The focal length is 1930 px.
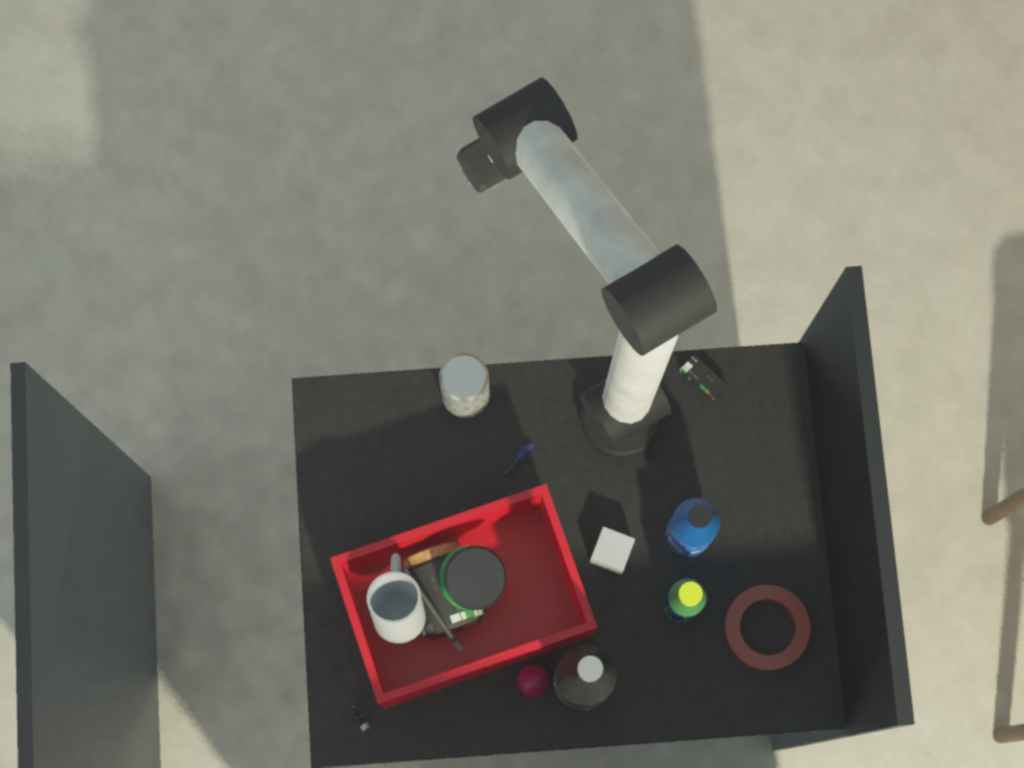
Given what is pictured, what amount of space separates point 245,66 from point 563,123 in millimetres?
1543

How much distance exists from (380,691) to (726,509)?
1.788ft

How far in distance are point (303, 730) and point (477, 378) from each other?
3.365 ft

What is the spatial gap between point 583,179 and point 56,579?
1000 millimetres

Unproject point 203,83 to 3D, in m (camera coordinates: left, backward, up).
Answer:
(0.574, -3.599, 0.559)

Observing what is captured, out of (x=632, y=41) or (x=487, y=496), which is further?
(x=632, y=41)

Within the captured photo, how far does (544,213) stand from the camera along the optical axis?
3546 mm

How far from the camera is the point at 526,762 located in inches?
131.35

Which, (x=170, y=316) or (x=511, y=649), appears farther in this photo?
(x=170, y=316)

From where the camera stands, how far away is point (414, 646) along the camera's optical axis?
2.626m

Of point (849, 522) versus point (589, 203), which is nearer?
point (589, 203)

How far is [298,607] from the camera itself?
3392 millimetres

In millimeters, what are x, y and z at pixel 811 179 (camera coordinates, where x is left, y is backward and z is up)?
(-552, -3561, 377)

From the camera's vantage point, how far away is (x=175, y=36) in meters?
3.618

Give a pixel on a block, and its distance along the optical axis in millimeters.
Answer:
[612, 550], 2611 millimeters

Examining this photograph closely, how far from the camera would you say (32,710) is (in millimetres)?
2451

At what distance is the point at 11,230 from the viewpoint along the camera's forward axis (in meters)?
3.538

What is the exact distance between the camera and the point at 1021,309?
3.509 meters
